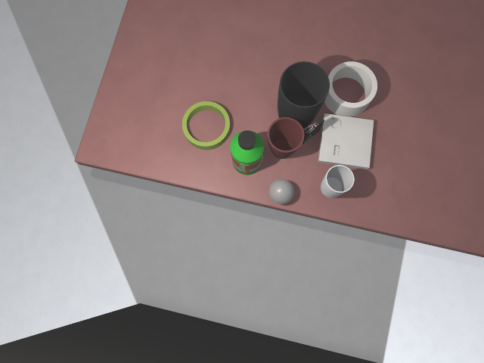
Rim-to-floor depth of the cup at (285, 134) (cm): 8.2
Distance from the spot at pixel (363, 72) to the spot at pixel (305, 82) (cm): 12.2
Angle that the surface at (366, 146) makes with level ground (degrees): 0
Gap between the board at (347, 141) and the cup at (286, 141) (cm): 4.8
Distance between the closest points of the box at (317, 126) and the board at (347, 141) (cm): 0.5
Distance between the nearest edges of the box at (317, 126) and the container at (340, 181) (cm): 7.7
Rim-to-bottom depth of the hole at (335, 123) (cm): 0.6
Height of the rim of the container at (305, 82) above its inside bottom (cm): 12.5
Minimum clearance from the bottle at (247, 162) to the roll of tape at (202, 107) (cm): 2.9
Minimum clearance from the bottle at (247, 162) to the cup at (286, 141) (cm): 1.0
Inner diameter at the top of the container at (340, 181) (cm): 4.6
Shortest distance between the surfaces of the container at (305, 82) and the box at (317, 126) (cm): 0.8
